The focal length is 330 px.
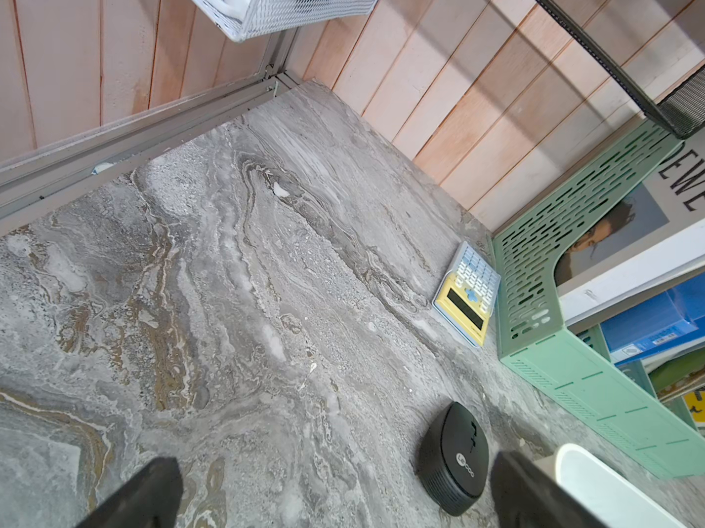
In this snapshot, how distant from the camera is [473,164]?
0.588 metres

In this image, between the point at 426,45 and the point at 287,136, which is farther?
the point at 426,45

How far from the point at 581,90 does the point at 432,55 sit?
21.6 centimetres

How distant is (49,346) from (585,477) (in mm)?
452

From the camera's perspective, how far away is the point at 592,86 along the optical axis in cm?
49.4

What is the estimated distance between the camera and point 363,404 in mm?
287

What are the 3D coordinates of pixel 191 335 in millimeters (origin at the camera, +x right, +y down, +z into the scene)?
(-120, 50, 239)

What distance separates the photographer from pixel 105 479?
172 mm

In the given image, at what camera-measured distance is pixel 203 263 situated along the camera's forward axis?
27.6cm

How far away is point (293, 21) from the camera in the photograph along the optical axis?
313mm

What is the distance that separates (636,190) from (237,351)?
1.534ft

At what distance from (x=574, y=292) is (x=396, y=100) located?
0.383 metres

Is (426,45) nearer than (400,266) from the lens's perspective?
No

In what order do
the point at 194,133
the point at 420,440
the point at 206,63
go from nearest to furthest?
the point at 420,440 < the point at 194,133 < the point at 206,63

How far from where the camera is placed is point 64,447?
170 millimetres

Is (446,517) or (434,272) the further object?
(434,272)

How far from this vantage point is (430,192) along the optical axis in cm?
58.3

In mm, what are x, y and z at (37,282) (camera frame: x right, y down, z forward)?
(-205, 11, 205)

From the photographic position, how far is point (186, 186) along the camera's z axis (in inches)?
12.22

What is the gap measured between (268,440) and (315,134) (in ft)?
1.269

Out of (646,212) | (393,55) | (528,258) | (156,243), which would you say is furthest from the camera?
(393,55)

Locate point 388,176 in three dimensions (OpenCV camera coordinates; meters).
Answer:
(0.055, -0.128, 0.535)

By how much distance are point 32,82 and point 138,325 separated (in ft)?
0.695
